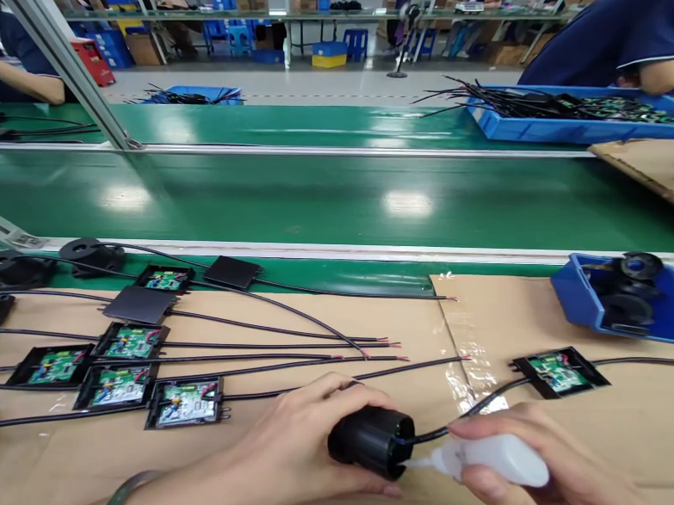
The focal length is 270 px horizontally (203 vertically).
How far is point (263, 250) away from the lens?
0.434 m

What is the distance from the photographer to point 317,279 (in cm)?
40.1

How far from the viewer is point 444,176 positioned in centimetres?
64.8

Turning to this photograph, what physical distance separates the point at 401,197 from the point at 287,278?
34.6cm

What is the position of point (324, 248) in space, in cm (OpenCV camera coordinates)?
(-2.3, -0.8, 45.6)

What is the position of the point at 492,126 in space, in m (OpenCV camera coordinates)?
(0.402, -0.438, 0.782)

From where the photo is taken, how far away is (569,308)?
1.315 feet

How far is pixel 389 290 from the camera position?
40.4 centimetres

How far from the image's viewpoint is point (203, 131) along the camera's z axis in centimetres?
352.9

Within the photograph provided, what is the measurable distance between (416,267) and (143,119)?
4.825 meters

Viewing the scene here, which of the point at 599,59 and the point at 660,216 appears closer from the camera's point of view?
the point at 660,216

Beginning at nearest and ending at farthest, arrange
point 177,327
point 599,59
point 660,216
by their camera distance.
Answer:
1. point 177,327
2. point 660,216
3. point 599,59

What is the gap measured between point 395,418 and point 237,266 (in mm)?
298

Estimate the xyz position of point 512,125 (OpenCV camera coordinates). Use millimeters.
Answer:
(447, -435, 774)

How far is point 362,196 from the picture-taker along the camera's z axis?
569mm

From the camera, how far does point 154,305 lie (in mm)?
323

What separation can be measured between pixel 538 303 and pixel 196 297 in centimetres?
48.3

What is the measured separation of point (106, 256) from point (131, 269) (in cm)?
4.3

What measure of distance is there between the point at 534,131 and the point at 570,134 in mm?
91

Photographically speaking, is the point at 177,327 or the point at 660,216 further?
the point at 660,216

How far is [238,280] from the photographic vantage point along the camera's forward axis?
374mm

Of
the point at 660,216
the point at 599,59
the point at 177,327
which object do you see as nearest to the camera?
the point at 177,327
